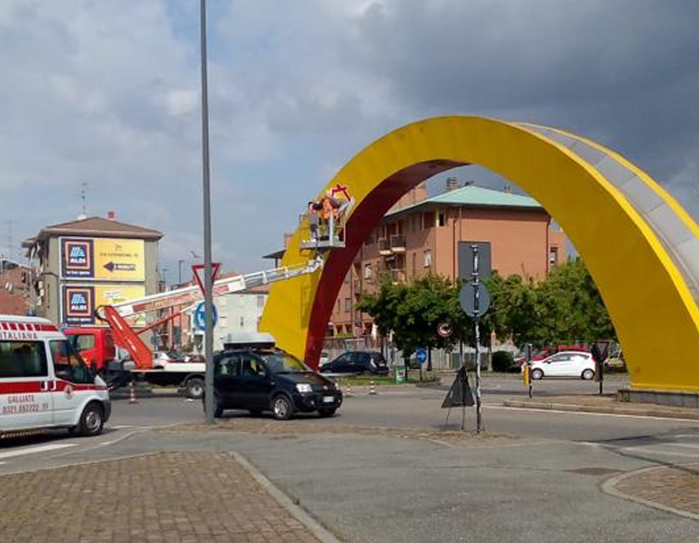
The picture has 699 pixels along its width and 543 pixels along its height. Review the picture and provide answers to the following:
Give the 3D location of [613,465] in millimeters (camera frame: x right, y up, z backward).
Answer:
(3397, -2506, -12219)

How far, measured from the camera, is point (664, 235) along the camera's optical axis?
21.5 metres

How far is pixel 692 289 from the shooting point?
67.4 ft

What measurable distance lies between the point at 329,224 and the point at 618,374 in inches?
931

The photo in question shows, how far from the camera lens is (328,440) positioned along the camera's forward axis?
1595 cm

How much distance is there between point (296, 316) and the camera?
3603 cm

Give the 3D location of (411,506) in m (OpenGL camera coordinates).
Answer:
(0.59, -2.24, -9.00)

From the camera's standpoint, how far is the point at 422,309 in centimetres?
4566

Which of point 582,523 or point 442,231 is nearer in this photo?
point 582,523

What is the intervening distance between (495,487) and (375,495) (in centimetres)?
137

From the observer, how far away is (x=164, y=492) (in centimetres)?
1010

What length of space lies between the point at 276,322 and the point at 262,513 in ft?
92.5

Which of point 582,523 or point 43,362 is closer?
point 582,523

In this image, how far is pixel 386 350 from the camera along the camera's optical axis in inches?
2515

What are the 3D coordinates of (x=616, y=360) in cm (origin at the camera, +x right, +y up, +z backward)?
(1655, -552, -5884)

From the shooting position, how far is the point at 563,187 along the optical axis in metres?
23.5

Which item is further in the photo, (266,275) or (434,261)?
(434,261)

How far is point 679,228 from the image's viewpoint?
21531 millimetres

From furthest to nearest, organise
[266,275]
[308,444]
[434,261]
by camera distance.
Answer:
[434,261]
[266,275]
[308,444]

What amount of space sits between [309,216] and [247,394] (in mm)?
12710

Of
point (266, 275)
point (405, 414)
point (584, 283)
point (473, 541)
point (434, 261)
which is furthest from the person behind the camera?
point (434, 261)

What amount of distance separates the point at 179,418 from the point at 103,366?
1087cm

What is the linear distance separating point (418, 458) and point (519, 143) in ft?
45.1
